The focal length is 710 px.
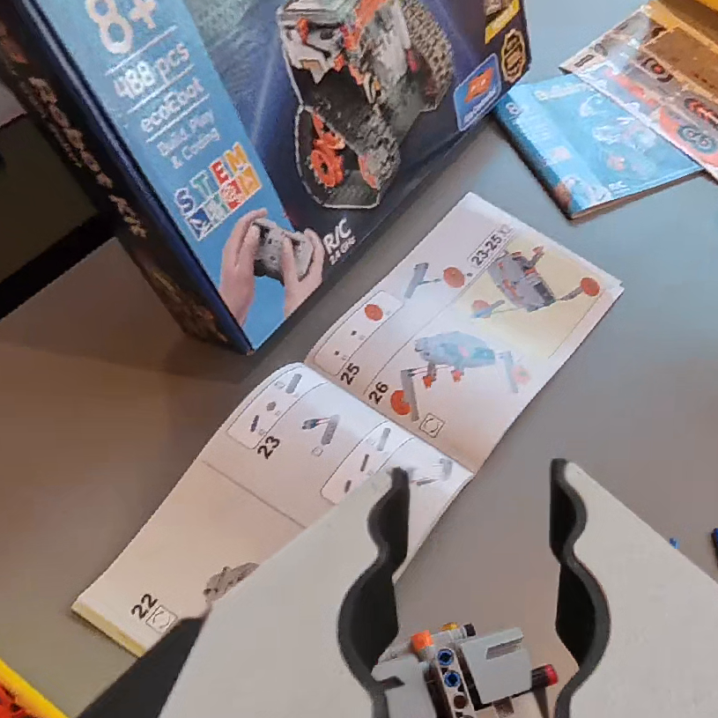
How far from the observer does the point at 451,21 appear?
498 mm

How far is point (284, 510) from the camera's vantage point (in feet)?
1.240

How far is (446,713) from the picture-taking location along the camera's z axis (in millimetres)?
225

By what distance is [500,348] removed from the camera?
0.450 meters

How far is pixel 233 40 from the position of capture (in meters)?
0.390

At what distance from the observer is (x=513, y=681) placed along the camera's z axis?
0.741 ft

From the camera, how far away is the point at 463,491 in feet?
1.308

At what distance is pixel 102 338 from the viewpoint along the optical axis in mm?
463

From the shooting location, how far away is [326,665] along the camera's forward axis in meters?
0.082
